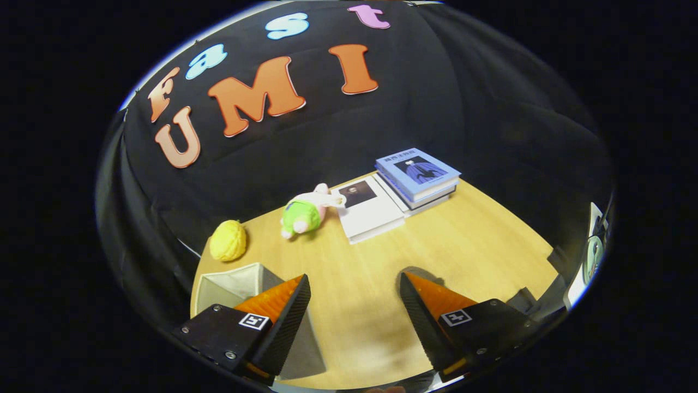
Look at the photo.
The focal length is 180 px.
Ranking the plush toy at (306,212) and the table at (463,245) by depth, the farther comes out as the plush toy.
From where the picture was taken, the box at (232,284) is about 28 centimetres away.
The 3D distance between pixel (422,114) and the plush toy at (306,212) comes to 73 centimetres.
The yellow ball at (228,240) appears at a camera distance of 49 centimetres.
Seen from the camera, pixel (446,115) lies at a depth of 73 centimetres.
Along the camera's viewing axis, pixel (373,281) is 35 centimetres out.
